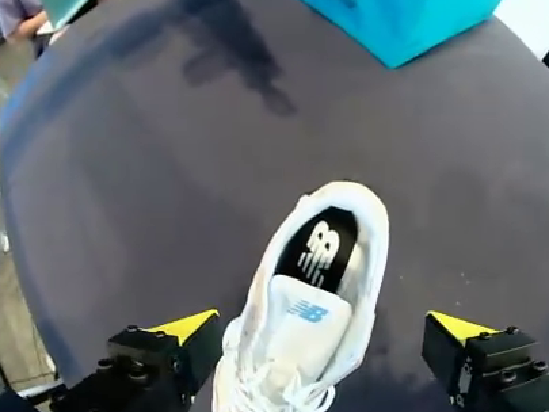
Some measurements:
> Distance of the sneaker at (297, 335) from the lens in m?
0.190
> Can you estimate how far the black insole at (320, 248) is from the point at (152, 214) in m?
0.198
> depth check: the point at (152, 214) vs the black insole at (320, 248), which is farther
point at (152, 214)
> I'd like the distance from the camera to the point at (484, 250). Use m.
0.260
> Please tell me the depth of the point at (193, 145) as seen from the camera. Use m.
0.325
